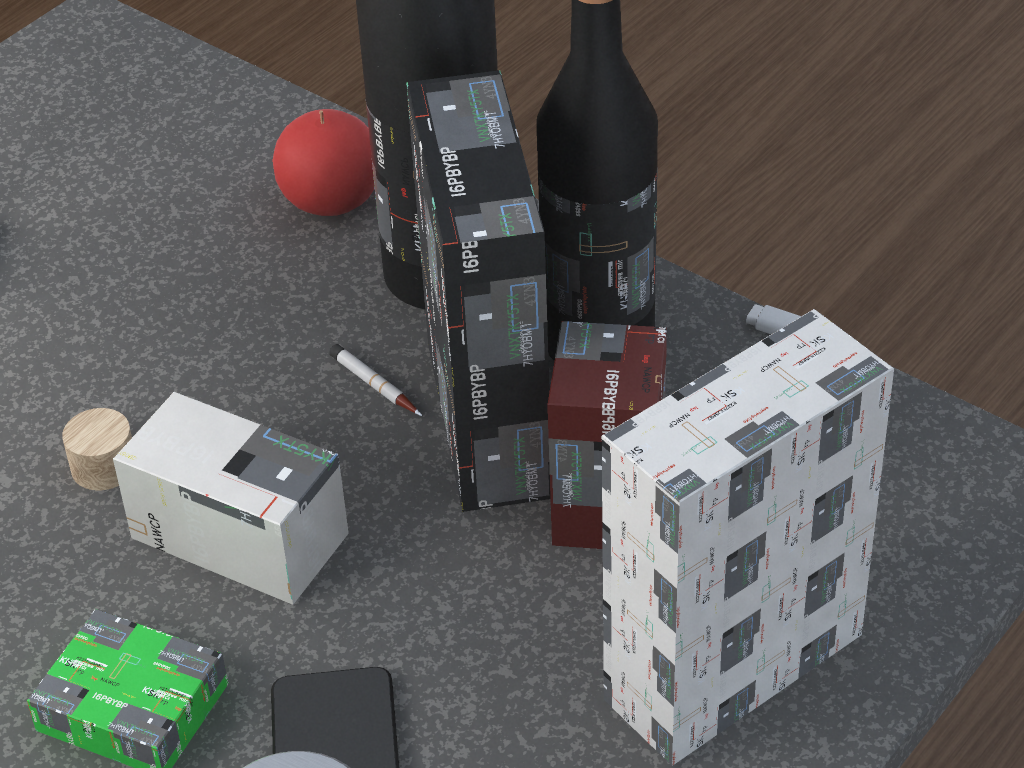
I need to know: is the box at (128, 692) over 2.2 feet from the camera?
yes
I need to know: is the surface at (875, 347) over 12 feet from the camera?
no
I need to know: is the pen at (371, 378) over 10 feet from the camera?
no
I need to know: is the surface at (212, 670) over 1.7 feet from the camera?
yes
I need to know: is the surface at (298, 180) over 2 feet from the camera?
yes
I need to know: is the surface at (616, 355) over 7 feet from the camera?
no
